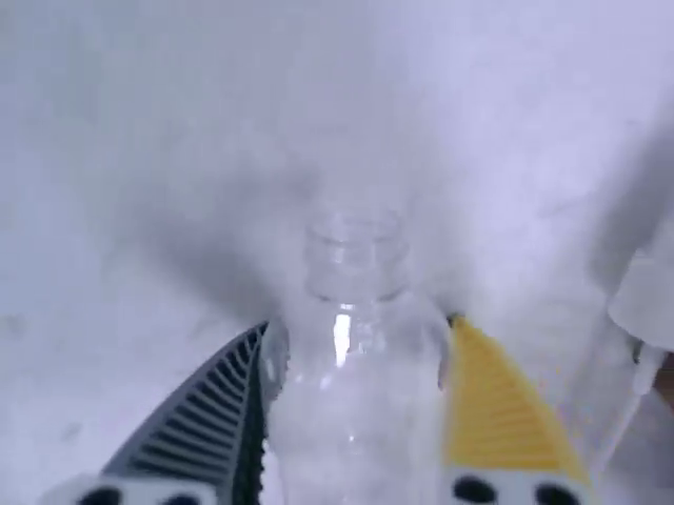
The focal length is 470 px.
[request] Pixel [231, 24] and pixel [205, 260]: which of them is farther from the lens? Reply in plain English.
[reply] Comparing how far pixel [231, 24] and pixel [205, 260] are from the camera, the farther is pixel [205, 260].
[request] Guess how far pixel [320, 263] is from the lens. Use millimeters. No need to be exact. Reply in plain English.
[reply] In camera coordinates, pixel [320, 263] has a depth of 116mm.
[request] Which of the two, pixel [125, 142] or pixel [535, 347], is further from the camera? Reply in plain English.
[reply] In terms of distance to the camera, between pixel [125, 142] and pixel [535, 347] the larger belongs to pixel [535, 347].
[request] Find the depth of pixel [605, 198]. Use millimeters. No need to be exact. Reply in plain English.
[reply] The camera is separated from pixel [605, 198] by 114mm.
[request] Work out how far pixel [424, 211] is from the camera's viewpoint. Use millimeters. No need to be exact. Reply in plain English.
[reply] The camera is separated from pixel [424, 211] by 115mm.
